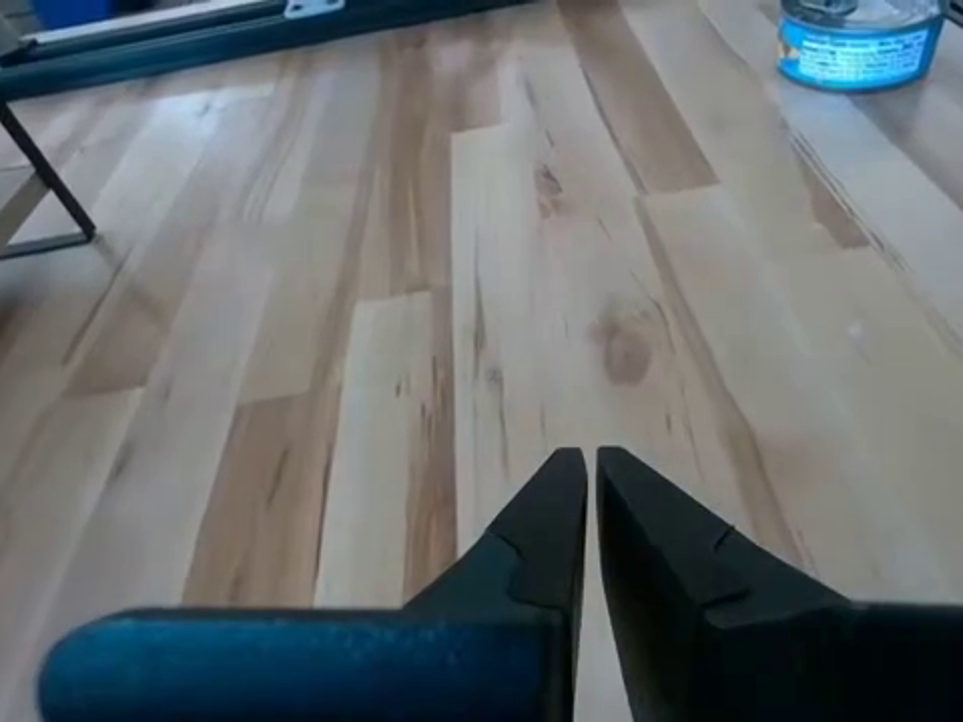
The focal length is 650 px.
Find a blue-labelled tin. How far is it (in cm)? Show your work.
Location: (861, 37)
Edges: (781, 46), (937, 46)
Apparent span = 937 - 781 = 156 px
Actual span ~ 8.0 cm
Depth = focal length * actual span / apparent span = 650 * 8.0 / 156 = 33.3 cm
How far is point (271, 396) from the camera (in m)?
0.255
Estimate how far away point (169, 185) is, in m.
0.392
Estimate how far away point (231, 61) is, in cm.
52.7
